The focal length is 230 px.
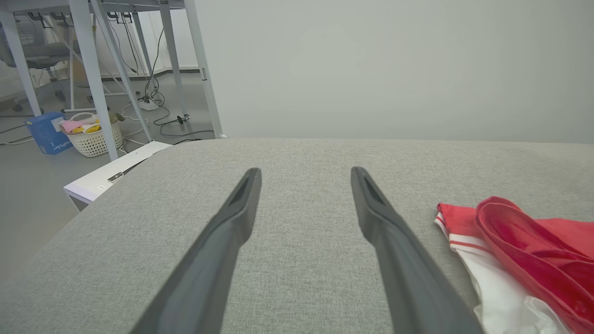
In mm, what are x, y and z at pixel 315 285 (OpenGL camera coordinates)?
(16, -115, -204)

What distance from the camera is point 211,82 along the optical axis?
2.200ft

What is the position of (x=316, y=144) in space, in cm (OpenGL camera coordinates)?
(3.5, 2.6, -43.6)

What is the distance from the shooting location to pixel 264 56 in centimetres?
61.2

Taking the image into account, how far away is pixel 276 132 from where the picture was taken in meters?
0.73

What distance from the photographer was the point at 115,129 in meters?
1.20

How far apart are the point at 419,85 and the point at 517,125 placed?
313 millimetres

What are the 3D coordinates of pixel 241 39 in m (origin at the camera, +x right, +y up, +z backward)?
(-0.149, 0.315, -0.595)

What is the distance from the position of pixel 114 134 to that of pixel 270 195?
130.0cm

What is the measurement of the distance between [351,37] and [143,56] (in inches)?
98.16

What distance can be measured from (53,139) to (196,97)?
1.04m

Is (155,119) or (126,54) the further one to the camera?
(126,54)

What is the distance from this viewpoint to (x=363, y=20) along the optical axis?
1.767 ft

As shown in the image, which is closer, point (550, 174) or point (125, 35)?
point (550, 174)

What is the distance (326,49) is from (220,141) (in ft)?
1.17

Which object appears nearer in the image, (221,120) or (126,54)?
(221,120)

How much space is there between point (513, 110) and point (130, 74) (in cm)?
299.2

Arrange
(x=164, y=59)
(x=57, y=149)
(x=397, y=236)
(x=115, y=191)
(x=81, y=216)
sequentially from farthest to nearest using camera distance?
1. (x=164, y=59)
2. (x=57, y=149)
3. (x=115, y=191)
4. (x=81, y=216)
5. (x=397, y=236)

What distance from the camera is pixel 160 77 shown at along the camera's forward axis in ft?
8.79

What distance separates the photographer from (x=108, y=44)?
104.7 cm

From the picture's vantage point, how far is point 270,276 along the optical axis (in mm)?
212

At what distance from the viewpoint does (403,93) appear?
0.62 metres

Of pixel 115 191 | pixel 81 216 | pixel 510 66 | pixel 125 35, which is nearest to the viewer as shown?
pixel 81 216
